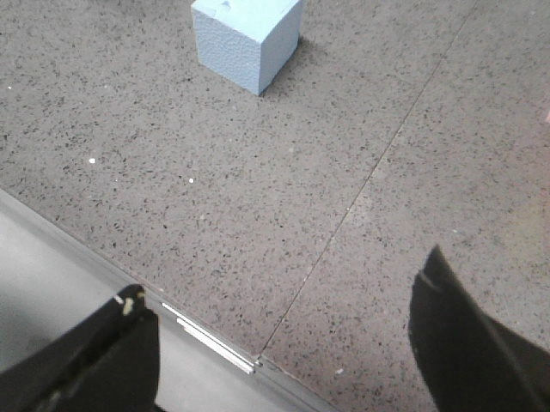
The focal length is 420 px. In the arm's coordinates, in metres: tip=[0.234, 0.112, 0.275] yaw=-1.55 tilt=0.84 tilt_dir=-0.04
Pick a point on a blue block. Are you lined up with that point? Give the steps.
Blue block: pixel (247, 38)
Going straight down, the gripper lands at: (263, 372)
Offset right in the picture ≈ -0.014 m
Offset up in the picture ≈ 0.208 m
Picture right, in the arm's axes = (cos(yaw), sin(yaw)) = (cos(-1.55), sin(-1.55)) = (0.021, -1.000)
Picture up, in the arm's axes = (-sin(yaw), cos(yaw)) = (1.000, 0.021)
Move = offset right * picture right + offset up * picture up = -0.014 * (0.021, -1.000) + 0.208 * (1.000, 0.021) = (0.208, 0.018) m
Target = tip + move = (0.234, 0.112) + (0.208, 0.018) = (0.442, 0.130) m
Distance to move = sqrt(0.208^2 + 0.018^2) = 0.209 m
Lined up (within 0.02 m)? 0.209 >= 0.02, so no
